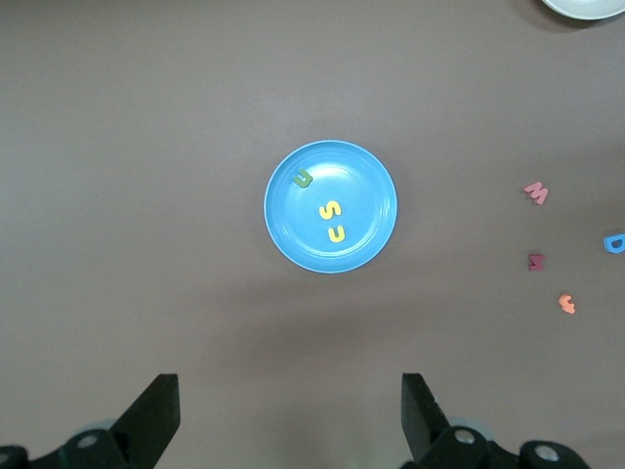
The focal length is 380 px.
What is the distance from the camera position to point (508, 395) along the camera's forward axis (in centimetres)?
63.0

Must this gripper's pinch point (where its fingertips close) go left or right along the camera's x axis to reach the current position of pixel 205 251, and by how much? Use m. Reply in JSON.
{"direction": "left", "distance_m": 0.163}

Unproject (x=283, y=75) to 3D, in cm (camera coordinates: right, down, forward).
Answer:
(-4.7, -24.1, 55.8)

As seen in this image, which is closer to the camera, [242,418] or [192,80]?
[192,80]

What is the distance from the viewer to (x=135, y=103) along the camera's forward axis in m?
0.56

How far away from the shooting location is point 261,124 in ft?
1.86

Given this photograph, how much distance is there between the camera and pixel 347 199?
1.895 ft

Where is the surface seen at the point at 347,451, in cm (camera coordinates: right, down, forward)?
(5.4, 36.5, 64.5)

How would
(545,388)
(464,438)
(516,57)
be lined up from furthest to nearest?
(545,388) > (516,57) > (464,438)

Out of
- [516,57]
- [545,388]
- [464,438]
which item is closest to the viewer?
[464,438]

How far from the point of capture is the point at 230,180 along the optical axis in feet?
1.90

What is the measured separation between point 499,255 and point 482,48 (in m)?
0.31

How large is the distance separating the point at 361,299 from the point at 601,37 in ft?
1.72

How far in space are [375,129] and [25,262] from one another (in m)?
0.59

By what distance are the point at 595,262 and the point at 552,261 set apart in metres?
0.07

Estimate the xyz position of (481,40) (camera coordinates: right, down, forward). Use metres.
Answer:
(0.244, -0.291, 0.550)

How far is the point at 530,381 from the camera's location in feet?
2.06

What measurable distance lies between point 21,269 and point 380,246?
0.57 meters

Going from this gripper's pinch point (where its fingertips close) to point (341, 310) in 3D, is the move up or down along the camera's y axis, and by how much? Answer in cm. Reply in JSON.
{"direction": "down", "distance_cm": 5.2}

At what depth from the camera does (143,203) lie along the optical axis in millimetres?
584

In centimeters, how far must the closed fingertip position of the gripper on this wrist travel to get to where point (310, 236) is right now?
42.4

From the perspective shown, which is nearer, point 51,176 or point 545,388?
point 51,176

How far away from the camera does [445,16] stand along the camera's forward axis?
54.5 cm

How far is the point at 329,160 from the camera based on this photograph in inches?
22.35

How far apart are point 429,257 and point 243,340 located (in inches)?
12.87

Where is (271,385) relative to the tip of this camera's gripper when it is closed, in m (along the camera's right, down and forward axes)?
(-0.062, 0.181, 0.463)
